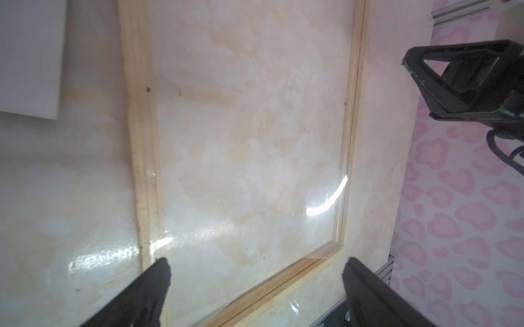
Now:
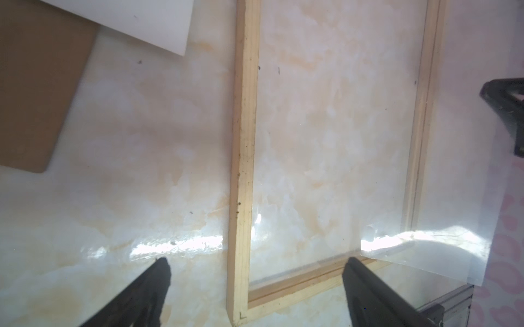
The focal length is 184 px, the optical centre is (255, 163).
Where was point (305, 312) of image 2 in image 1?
out of view
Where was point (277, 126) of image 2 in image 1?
[189, 171]
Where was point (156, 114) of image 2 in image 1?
[1, 190]
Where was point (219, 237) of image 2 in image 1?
hidden
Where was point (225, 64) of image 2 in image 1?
[108, 112]
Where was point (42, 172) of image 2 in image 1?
out of view
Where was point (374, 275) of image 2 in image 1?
on the gripper
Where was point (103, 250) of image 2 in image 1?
out of view
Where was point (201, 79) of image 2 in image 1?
[71, 135]
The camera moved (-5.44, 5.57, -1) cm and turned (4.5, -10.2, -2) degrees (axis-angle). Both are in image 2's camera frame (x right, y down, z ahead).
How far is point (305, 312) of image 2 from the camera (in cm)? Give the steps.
Same point in image 1: out of view, so can't triangulate
Depth: about 23.9 cm
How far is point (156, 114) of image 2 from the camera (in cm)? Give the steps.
Same point in image 1: (1, 190)
Lens distortion: small
Without the rotation = (1, 190) rotated by (-4.5, 10.2, 2) degrees = (75, 192)
Shift in x = 75 - 156 = -81 px
Pixels from centre = 75 - 255 = -180 px
Depth = (focal length * move right - pixels from centre * move ahead) / shift = (184 * (-5.44) - (-180) * (-1)) / (-81) = (-1000.96 - 180) / (-81) = -1180.96 / (-81) = 14.6 cm
